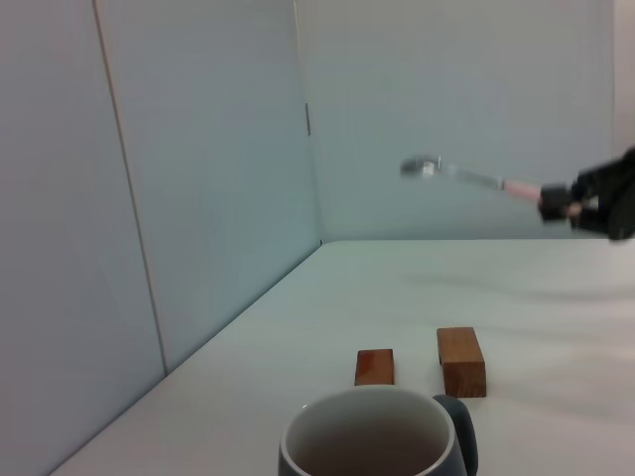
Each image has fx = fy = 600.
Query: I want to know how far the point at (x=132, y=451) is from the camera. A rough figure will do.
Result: I'd estimate 0.43 metres.
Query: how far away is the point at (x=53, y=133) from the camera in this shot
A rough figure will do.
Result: Somewhere near 0.43 metres.
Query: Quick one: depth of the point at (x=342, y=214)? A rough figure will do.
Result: About 0.88 metres.
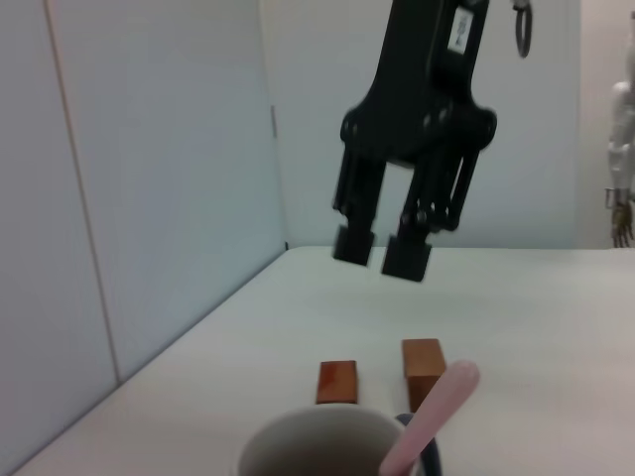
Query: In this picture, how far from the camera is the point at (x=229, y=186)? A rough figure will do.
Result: It's about 0.71 metres away.
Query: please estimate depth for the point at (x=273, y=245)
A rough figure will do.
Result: 0.83 metres.
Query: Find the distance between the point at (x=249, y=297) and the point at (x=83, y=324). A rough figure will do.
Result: I'd say 0.24 metres.
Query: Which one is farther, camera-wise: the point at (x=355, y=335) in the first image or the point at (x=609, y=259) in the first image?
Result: the point at (x=609, y=259) in the first image
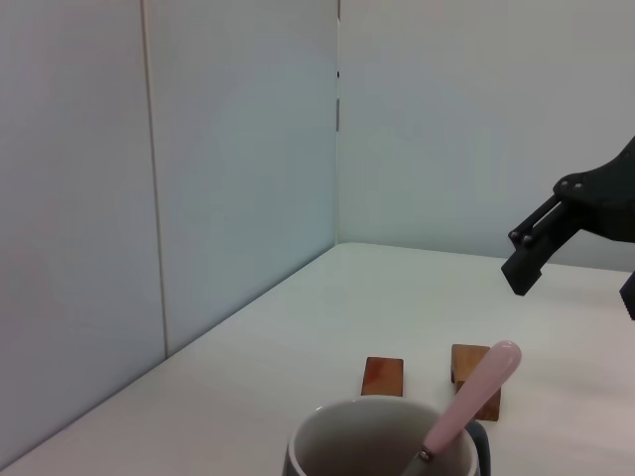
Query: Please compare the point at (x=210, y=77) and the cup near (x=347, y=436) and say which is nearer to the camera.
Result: It's the cup near (x=347, y=436).
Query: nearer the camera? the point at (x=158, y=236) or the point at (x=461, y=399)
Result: The point at (x=461, y=399), by the look of it.
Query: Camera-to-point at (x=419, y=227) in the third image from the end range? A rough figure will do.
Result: I'd say 0.86 metres.
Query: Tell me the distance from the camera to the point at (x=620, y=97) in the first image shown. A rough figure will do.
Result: I'd estimate 0.75 metres.
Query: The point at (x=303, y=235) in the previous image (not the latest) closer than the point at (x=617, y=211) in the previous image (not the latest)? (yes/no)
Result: Yes.
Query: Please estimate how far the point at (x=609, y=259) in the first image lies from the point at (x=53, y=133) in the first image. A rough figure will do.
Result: 0.58 metres or so.
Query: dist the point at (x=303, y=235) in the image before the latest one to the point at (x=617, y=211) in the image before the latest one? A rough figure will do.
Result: 1.62 metres
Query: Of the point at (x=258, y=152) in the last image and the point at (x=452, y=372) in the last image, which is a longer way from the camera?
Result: I'd go with the point at (x=258, y=152) in the last image.
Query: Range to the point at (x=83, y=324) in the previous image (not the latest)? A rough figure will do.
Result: Depth: 0.48 metres.
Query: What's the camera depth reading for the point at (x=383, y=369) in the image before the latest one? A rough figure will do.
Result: The point at (x=383, y=369) in the image before the latest one sits about 0.50 metres away.
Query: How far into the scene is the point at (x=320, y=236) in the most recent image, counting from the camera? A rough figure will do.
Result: I'd estimate 0.82 metres.
